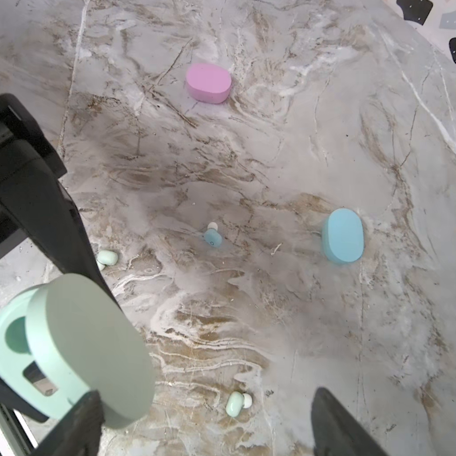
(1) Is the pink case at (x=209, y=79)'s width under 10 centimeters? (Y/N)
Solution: Y.
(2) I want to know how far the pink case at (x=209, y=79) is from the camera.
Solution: 38.4 centimeters.
